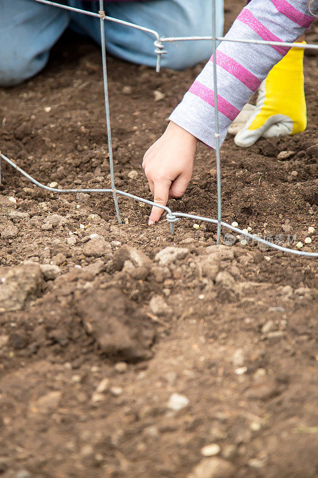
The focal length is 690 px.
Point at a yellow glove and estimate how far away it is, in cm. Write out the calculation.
Position in the image: (275, 103)
Edge pixels: (246, 146), (305, 42)
Apparent size = √((305 - 246)² + (146 - 42)²) = 120 px
True size ≈ 14.0 cm
Depth = focal length · true size / apparent size = 690 · 14.0 / 120 = 80.5 cm
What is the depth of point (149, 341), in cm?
54.0
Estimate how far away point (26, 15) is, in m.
0.924
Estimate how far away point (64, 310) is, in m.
0.559
